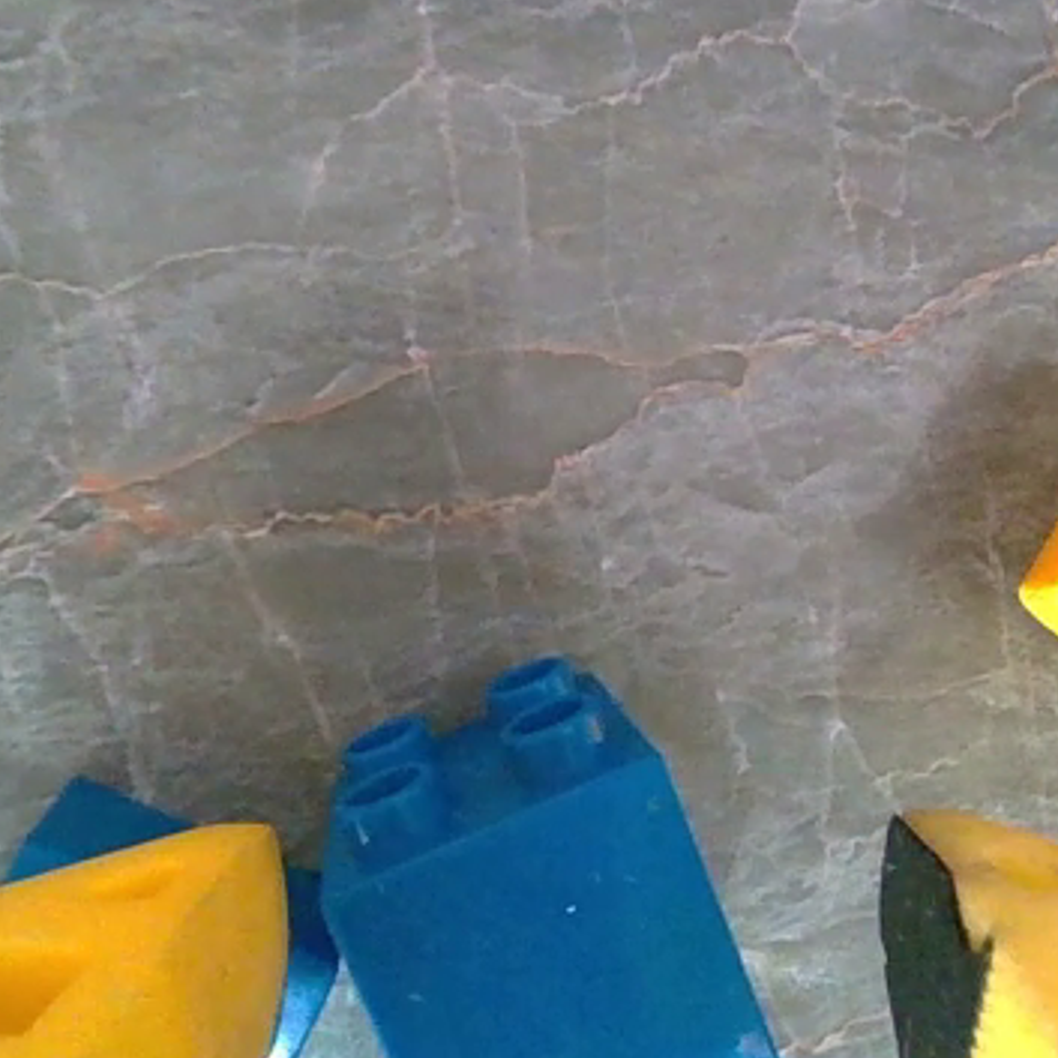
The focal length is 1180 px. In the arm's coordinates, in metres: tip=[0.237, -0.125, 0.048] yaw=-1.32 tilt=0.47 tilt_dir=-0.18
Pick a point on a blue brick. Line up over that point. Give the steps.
Blue brick: pixel (546, 990)
Going straight down, the gripper lands at: (560, 846)
Offset right in the image ≈ -0.001 m
Offset up in the image ≈ -0.013 m
Image right, in the arm's axes = (cos(yaw), sin(yaw)) = (cos(-1.32), sin(-1.32)) = (0.248, -0.969)
Image up, in the arm's axes = (-sin(yaw), cos(yaw)) = (0.969, 0.248)
Move = offset right * image right + offset up * image up = -0.001 * (0.248, -0.969) + (-0.013) * (0.969, 0.248) = (-0.013, -0.002) m
New position = tip + move = (0.237, -0.125) + (-0.013, -0.002) = (0.224, -0.127) m
Length of the move = sqrt((-0.013)^2 + (-0.002)^2) = 0.013 m
Lined up already (within 0.02 m)? 0.013 < 0.02, so yes
